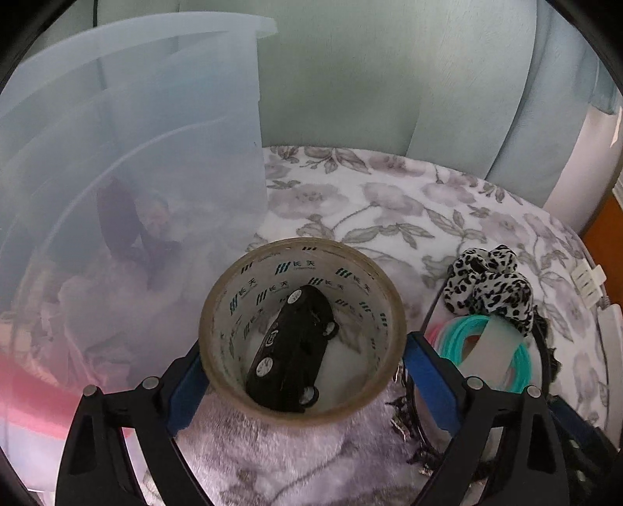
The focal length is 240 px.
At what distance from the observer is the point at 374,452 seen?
0.096 meters

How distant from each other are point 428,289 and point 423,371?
0.294ft

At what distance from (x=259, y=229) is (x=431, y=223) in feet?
0.505

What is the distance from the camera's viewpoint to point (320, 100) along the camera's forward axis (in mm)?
212

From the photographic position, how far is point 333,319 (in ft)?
0.449

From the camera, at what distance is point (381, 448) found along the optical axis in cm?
9.7

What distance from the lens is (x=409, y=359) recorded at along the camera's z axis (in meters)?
0.089

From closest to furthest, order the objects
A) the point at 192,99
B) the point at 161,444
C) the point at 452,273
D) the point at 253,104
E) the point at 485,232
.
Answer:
the point at 161,444 < the point at 192,99 < the point at 253,104 < the point at 452,273 < the point at 485,232

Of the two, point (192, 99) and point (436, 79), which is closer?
point (192, 99)

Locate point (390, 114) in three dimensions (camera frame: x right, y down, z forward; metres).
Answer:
(0.087, -0.162, 0.209)

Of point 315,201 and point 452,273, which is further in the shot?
point 315,201

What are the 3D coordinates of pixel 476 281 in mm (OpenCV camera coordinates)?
(107, 10, 127)

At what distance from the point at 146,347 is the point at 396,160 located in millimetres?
289

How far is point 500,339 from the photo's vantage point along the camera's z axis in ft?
0.324

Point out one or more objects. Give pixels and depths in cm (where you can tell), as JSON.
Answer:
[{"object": "tape roll", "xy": [302, 330], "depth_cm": 11.5}, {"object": "black toy car", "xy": [290, 350], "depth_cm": 10.7}, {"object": "clear container", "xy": [128, 194]}]

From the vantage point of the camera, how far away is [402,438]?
0.099 meters

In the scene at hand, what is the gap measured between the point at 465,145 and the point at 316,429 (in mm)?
291

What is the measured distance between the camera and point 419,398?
0.106 m
